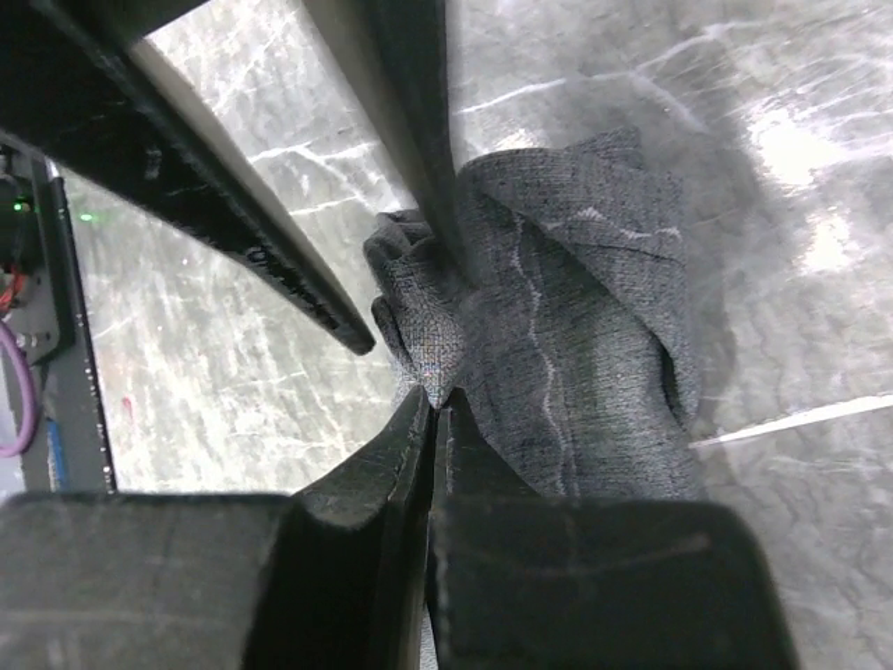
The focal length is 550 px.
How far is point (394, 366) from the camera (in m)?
0.217
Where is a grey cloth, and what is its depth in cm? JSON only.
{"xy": [560, 320], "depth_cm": 16.6}
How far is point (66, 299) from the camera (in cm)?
36.5
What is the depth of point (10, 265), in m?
0.380
